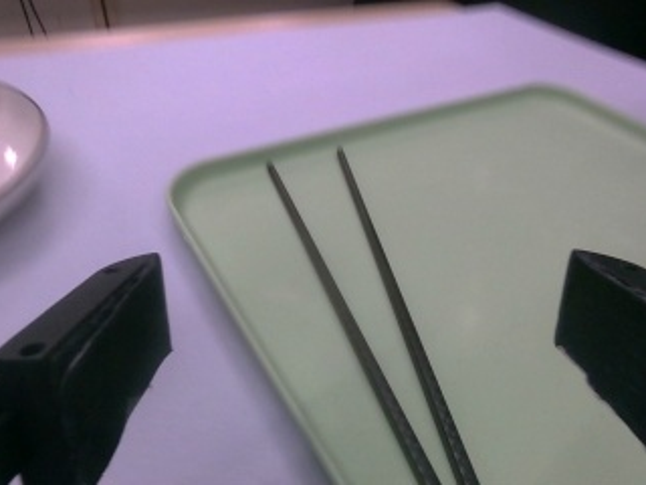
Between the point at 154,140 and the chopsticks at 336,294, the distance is 6.8 in.
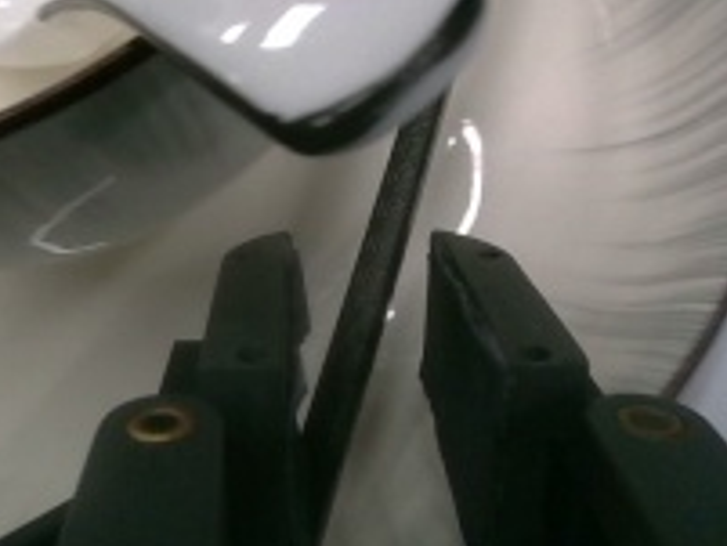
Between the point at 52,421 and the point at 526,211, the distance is 3.4 in.
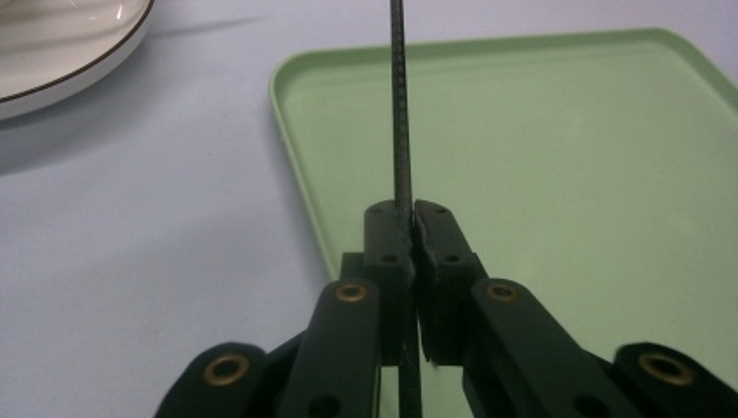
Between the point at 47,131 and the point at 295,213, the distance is 4.7 in.
